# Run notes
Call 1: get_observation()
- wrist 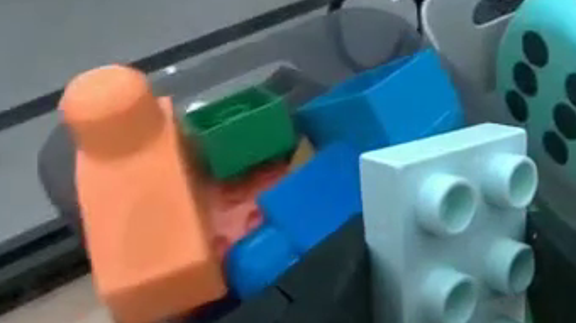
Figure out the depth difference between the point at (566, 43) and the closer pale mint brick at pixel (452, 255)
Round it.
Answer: 11 cm
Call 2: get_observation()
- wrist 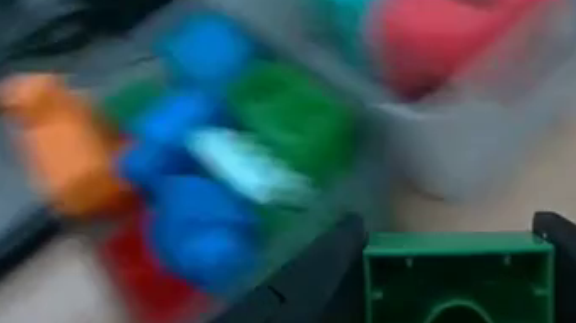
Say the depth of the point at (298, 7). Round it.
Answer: 37 cm
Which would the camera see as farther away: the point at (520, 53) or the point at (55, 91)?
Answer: the point at (55, 91)
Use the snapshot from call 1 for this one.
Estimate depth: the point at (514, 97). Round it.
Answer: 25 cm
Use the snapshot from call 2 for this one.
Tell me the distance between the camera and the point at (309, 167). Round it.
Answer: 27 cm
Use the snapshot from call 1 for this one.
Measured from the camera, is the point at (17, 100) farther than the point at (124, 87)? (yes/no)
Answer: yes
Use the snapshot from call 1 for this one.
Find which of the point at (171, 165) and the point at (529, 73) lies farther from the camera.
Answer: the point at (529, 73)
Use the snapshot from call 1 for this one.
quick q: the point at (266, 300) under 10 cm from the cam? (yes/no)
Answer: yes
